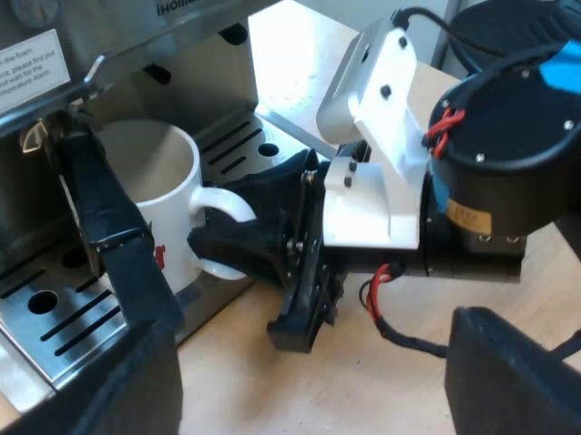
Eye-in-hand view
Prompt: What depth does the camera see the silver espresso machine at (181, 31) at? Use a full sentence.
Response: The distance between the lens and the silver espresso machine at (181, 31) is 27.4 centimetres.

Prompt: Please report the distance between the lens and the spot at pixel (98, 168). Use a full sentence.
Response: From the lens, the spot at pixel (98, 168) is about 26.0 centimetres away.

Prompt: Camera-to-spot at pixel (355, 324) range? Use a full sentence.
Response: The z-distance from the camera to the spot at pixel (355, 324) is 43.9 centimetres.

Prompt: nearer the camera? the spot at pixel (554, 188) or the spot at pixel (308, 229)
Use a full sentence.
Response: The nearer to the camera, of the spot at pixel (554, 188) and the spot at pixel (308, 229), is the spot at pixel (554, 188).

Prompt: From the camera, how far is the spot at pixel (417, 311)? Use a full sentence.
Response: The camera sees the spot at pixel (417, 311) at a depth of 45.0 centimetres.

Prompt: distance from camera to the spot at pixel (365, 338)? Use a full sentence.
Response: In this image, the depth of the spot at pixel (365, 338) is roughly 43.1 centimetres.

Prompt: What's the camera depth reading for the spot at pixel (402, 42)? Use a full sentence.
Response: The spot at pixel (402, 42) is at a depth of 28.0 centimetres.

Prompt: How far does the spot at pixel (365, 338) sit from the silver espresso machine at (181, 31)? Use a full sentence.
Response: The distance of the silver espresso machine at (181, 31) from the spot at pixel (365, 338) is about 26.7 centimetres.

